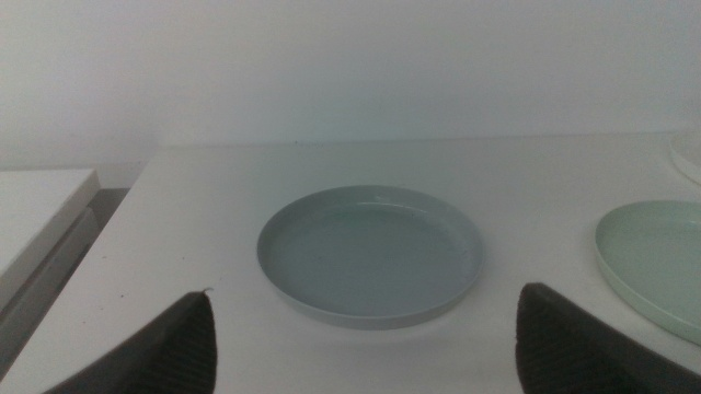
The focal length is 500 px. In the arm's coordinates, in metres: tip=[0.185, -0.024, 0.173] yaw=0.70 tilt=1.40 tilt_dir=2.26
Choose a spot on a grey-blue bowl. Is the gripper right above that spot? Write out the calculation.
Grey-blue bowl: pixel (370, 255)
Going straight down, the gripper lands: below the picture
Error right in the picture ≈ 0.020 m
Error up in the picture ≈ 0.247 m
Picture right, in the arm's axes = (cos(yaw), sin(yaw)) = (cos(0.70), sin(0.70)) = (0.765, 0.644)
Picture up, in the arm's axes = (-sin(yaw), cos(yaw)) = (-0.644, 0.765)
Move = error right × picture right + error up × picture up = 0.020 × (0.765, 0.644) + 0.247 × (-0.644, 0.765) = (-0.144, 0.202) m
Target = tip + move = (0.185, -0.024) + (-0.144, 0.202) = (0.041, 0.178) m
Length of the move = √((-0.144)² + 0.202²) = 0.248 m
Lined up (within 0.02 m)? 0.248 ≥ 0.02, so no
